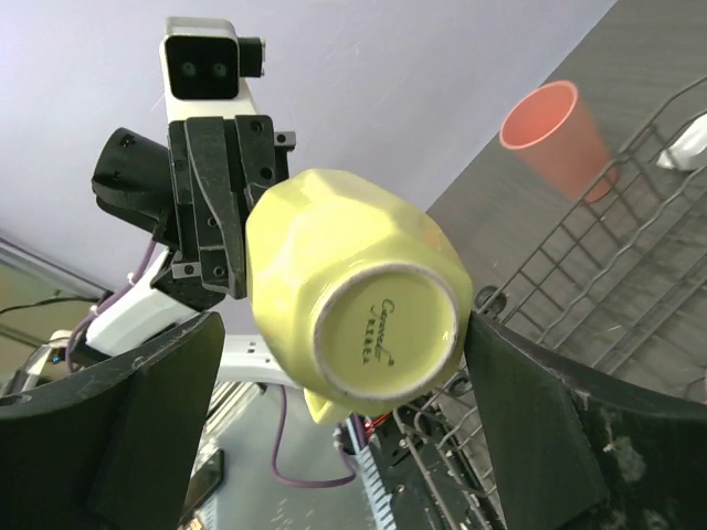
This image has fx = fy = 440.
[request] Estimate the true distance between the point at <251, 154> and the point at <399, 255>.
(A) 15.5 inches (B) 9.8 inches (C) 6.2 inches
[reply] (C)
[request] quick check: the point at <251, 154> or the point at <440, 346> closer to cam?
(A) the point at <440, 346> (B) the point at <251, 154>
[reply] (A)
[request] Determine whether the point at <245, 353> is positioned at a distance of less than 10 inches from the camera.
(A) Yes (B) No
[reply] (B)
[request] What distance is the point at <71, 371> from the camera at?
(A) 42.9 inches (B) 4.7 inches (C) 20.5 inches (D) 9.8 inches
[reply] (C)
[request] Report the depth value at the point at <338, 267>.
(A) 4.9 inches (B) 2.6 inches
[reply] (A)
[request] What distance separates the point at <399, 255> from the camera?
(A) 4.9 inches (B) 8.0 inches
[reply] (A)
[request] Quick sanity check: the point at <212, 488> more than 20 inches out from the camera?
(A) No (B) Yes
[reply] (B)
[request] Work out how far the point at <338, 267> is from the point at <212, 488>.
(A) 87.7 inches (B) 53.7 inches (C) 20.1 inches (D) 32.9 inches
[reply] (D)
